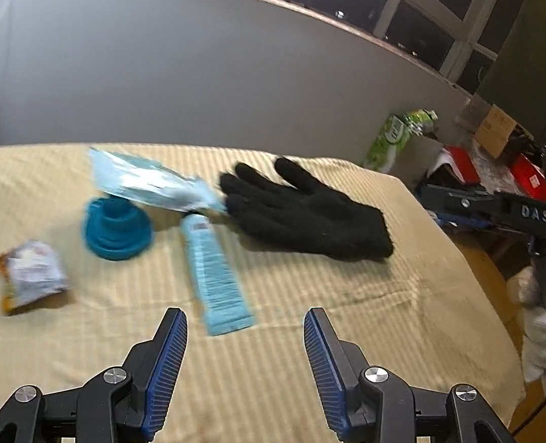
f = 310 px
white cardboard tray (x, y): White cardboard tray not found.
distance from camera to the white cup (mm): Not in frame.
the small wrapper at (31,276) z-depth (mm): 166
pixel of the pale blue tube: (214,273)
